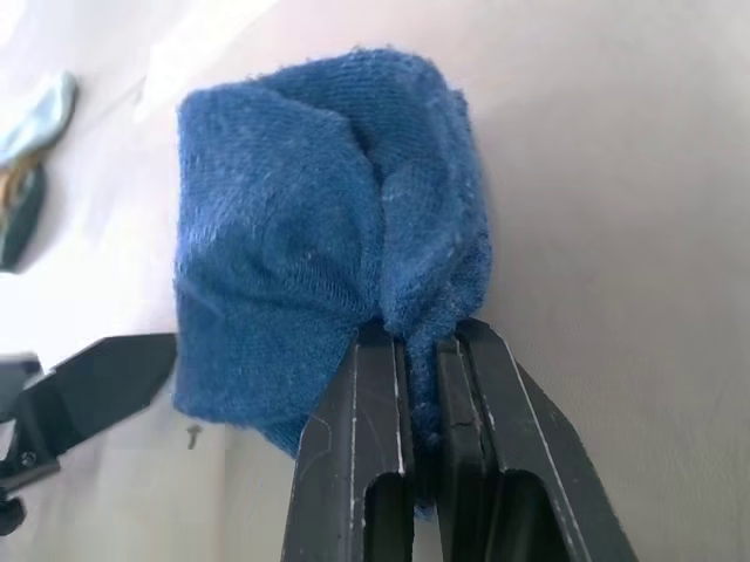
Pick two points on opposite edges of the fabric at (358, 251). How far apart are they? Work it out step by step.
Actual size ≈ 6.5 cm
Edges: (177, 250), (490, 253)
Size in pixels = √((490 - 177)² + (253 - 250)²) = 313 px
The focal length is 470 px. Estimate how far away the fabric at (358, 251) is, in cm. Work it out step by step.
Distance = focal length × actual size / size in pixels = 470 × 6.5 / 313 = 9.8 cm
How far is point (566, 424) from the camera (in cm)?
6.4
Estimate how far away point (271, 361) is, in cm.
10.2
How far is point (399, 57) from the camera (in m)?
0.09
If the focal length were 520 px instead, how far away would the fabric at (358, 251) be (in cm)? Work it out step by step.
Distance = focal length × actual size / size in pixels = 520 × 6.5 / 313 = 10.8 cm
